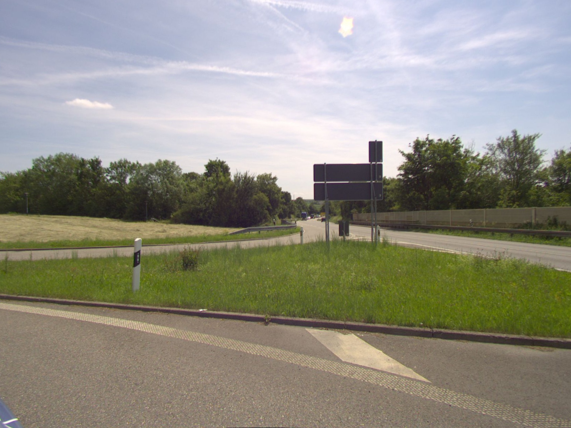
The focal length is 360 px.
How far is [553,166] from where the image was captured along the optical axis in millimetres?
36745

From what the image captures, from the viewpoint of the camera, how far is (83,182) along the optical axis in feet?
197

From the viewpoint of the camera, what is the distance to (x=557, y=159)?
36749mm

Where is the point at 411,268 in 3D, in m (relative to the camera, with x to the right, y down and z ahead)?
(2.97, 1.26, 8.62)

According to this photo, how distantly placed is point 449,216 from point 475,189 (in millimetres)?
8414

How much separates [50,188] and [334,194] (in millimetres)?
65020

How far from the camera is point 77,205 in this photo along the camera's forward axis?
202 feet

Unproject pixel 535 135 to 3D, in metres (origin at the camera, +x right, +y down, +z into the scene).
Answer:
(23.79, -7.30, 35.58)

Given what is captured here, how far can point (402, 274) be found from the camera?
7796 millimetres

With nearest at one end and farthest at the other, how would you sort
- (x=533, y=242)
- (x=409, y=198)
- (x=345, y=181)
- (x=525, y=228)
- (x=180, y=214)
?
(x=345, y=181) < (x=533, y=242) < (x=525, y=228) < (x=409, y=198) < (x=180, y=214)

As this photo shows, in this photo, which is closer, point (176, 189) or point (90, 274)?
point (90, 274)

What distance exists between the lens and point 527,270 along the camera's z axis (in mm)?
7584

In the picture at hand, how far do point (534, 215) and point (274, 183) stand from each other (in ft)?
173

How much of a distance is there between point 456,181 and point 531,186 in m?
6.37

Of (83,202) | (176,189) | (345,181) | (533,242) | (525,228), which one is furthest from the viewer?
(83,202)

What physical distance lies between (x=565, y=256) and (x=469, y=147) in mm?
29084

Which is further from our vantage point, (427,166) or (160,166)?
(160,166)

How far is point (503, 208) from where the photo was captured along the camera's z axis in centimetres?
3129

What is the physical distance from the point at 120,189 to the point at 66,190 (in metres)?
11.5

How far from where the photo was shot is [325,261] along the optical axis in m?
10.4

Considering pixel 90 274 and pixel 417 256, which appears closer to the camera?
pixel 90 274

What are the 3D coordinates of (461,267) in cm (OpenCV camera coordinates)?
(421, 124, 881)

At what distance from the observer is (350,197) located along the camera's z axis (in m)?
15.5
